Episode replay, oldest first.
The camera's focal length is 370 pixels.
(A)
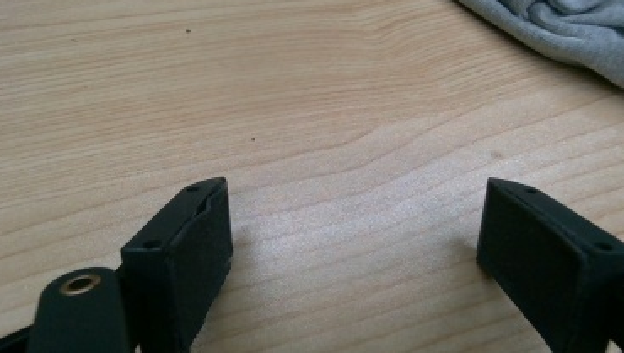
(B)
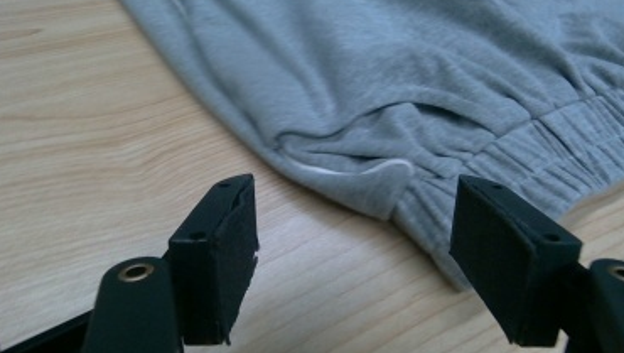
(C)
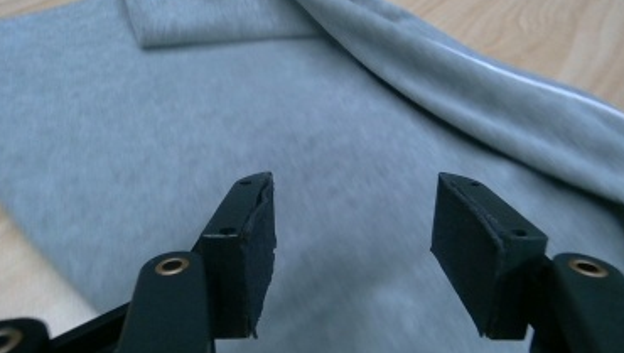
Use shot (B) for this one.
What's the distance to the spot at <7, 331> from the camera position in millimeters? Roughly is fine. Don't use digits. One hundred thirteen millimetres
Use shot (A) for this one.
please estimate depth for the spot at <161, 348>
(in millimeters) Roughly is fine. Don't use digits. Sixty-six millimetres
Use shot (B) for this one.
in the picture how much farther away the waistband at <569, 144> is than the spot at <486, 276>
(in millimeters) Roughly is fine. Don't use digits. Eighty-eight millimetres
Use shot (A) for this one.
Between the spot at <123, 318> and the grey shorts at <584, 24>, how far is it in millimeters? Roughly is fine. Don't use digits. One hundred seventy-six millimetres
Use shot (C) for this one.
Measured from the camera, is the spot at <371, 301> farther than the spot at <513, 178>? No
